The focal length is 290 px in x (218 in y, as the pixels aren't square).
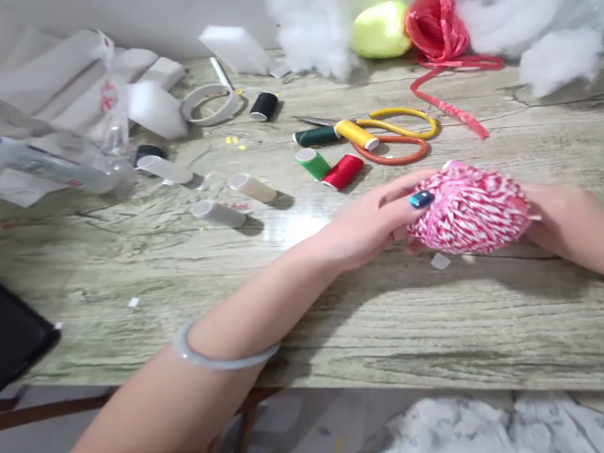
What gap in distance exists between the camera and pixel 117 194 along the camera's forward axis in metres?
0.461

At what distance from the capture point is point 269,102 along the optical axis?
0.407m

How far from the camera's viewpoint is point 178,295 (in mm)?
361

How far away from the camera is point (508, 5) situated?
0.794ft

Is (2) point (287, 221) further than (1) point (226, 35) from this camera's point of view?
No

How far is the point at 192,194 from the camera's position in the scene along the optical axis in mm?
408

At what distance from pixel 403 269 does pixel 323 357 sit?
11.1cm

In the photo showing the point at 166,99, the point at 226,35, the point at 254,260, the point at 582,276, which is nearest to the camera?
the point at 582,276

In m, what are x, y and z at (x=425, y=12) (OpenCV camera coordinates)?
(0.136, -0.344, 0.277)

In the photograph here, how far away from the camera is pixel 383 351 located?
0.253 meters

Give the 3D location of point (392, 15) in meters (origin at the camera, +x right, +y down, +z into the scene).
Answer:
(0.105, -0.367, 0.315)

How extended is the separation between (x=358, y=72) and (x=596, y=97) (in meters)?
0.315

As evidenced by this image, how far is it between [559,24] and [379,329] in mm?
466

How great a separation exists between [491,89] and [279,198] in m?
0.322

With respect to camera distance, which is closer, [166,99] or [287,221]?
[287,221]

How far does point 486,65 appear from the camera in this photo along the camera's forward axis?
0.958 feet

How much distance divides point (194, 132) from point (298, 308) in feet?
1.172

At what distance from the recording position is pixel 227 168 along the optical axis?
40.2 centimetres

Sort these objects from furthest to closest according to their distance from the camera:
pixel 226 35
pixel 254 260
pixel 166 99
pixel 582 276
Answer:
1. pixel 166 99
2. pixel 226 35
3. pixel 254 260
4. pixel 582 276

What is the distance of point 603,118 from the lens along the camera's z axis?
0.704ft

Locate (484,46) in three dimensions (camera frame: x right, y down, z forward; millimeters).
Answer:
(222, -310, 283)

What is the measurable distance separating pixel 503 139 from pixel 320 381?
0.348 metres

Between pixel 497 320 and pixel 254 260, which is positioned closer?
pixel 497 320
